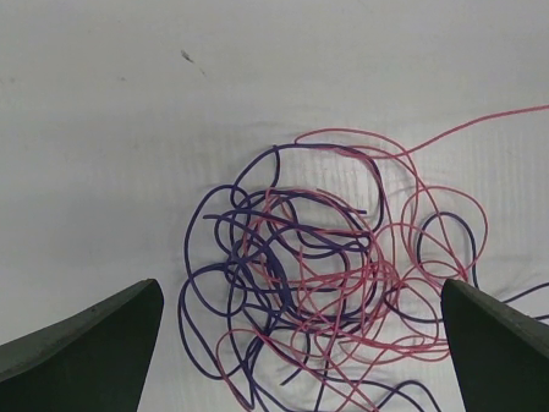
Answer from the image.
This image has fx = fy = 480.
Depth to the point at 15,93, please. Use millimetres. The camera is 243 mm from the point at 15,93.
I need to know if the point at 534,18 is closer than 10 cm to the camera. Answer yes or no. No.
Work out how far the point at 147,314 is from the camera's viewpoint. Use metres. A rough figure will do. 0.14 m or so.
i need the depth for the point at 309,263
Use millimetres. Somewhere near 254 mm.
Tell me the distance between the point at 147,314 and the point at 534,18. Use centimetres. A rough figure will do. Estimated: 25 cm.
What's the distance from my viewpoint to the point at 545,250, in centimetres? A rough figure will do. Roughly 26 cm from the viewpoint.
